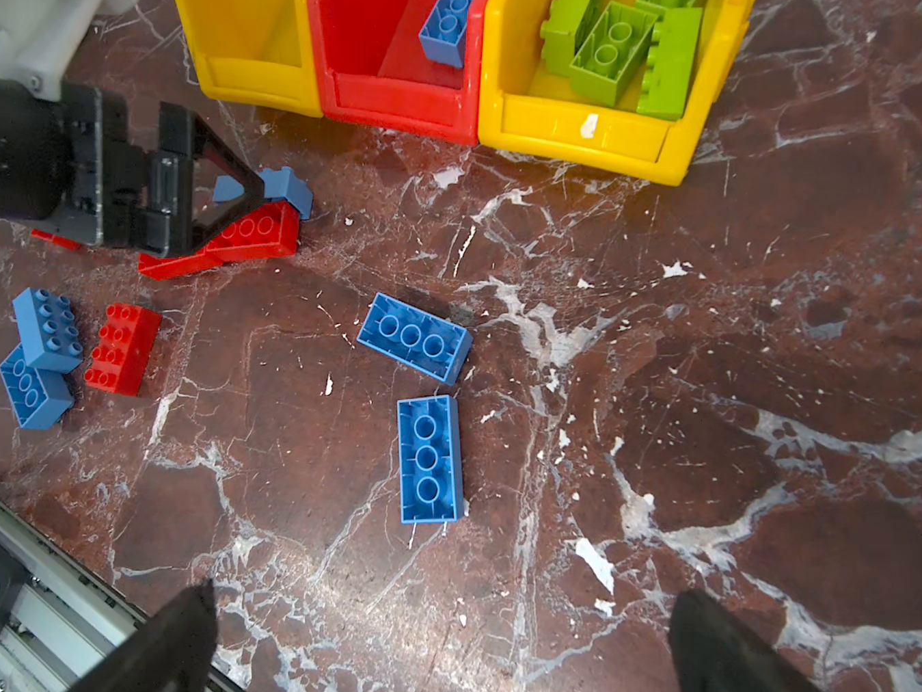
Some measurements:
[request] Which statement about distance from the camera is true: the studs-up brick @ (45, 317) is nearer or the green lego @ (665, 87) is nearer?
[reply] the green lego is nearer
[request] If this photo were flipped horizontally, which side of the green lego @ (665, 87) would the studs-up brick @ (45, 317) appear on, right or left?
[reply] right
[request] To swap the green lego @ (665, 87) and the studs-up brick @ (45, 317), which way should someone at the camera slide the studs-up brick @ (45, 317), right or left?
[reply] right
